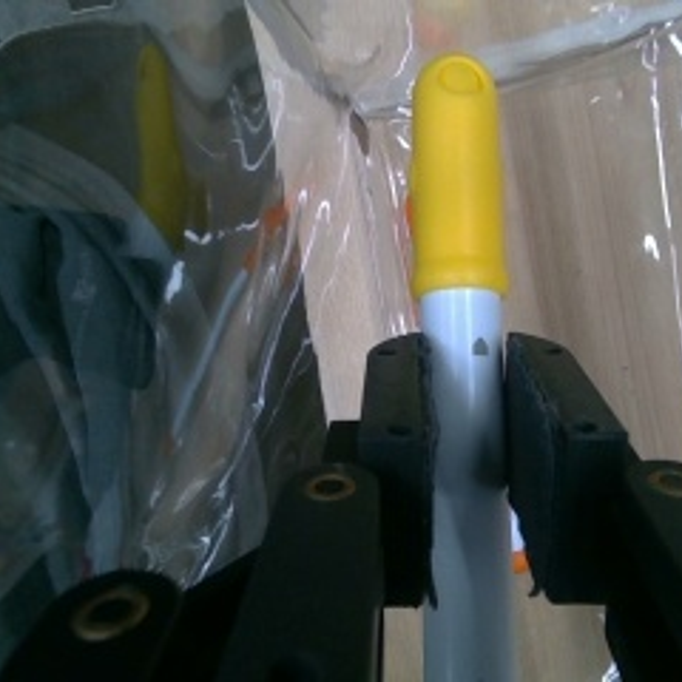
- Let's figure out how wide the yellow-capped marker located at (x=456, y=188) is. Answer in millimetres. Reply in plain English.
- Width-wise, the yellow-capped marker located at (x=456, y=188) comes in at 18 millimetres.
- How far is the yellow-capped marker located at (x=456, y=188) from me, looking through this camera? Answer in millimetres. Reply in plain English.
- The distance from the camera to the yellow-capped marker located at (x=456, y=188) is 122 millimetres.
